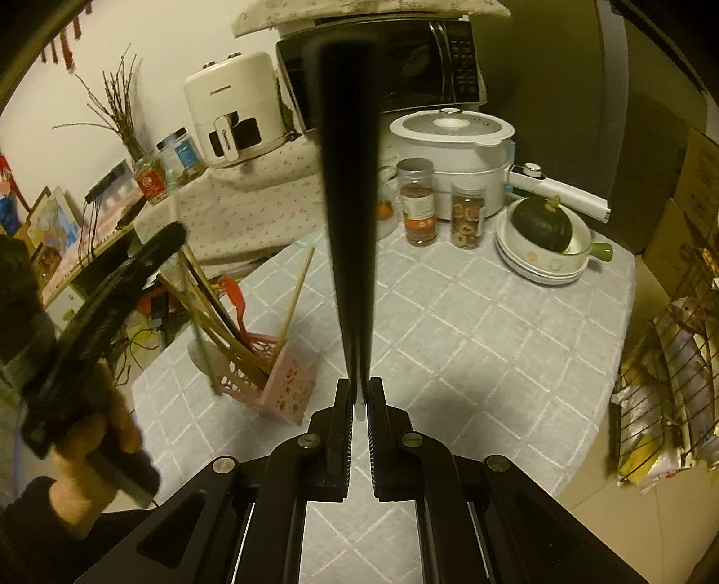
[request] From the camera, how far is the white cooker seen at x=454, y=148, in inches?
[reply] 14.0
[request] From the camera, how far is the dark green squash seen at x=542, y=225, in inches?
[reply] 12.3
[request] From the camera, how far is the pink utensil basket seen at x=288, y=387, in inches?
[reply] 11.5
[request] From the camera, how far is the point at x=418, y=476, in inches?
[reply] 2.5
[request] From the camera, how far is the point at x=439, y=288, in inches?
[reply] 15.9
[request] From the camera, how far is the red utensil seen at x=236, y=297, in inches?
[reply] 10.9
